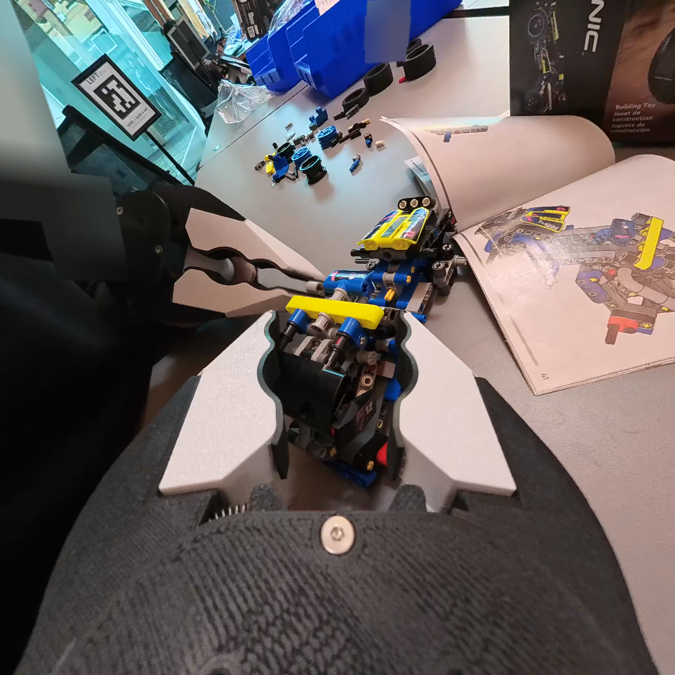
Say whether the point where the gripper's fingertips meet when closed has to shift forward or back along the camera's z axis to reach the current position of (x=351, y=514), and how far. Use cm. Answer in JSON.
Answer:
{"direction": "back", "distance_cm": 10.0}

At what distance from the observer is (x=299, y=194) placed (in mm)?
382

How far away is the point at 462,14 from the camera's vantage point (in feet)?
1.52

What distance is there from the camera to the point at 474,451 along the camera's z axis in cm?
6.8

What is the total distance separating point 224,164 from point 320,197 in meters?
0.46

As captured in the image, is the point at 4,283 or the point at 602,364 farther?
the point at 4,283

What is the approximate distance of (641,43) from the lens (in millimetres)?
150

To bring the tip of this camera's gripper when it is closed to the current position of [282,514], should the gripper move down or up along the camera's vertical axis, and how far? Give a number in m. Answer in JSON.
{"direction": "down", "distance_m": 0.047}

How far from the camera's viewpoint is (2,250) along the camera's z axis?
0.452ft

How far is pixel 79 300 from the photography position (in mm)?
277

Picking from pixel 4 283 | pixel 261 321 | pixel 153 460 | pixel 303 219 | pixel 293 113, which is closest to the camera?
pixel 153 460

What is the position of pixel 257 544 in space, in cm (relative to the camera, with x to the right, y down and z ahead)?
(-1.4, 3.5, 4.8)

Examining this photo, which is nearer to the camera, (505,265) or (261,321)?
(261,321)

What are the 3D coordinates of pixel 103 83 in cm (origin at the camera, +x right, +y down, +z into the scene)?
(-123.3, -133.9, 149.0)

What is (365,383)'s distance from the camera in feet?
0.45

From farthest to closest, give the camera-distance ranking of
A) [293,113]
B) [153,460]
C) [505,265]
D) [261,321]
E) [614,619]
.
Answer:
[293,113]
[505,265]
[261,321]
[153,460]
[614,619]

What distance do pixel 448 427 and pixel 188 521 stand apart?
62 mm

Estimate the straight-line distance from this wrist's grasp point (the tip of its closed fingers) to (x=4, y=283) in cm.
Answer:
27.0

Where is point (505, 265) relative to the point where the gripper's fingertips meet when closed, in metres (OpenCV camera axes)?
(0.099, -0.028, 0.014)

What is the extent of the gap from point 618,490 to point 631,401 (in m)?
0.04

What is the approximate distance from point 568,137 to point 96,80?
225.9cm

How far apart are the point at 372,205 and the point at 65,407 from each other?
327mm

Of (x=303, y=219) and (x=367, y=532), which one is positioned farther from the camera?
(x=303, y=219)

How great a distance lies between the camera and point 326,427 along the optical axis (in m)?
0.12

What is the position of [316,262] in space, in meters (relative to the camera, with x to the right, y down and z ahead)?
(-0.021, -0.073, 0.278)

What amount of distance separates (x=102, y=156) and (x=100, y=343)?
1.26 meters

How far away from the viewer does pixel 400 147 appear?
323 mm
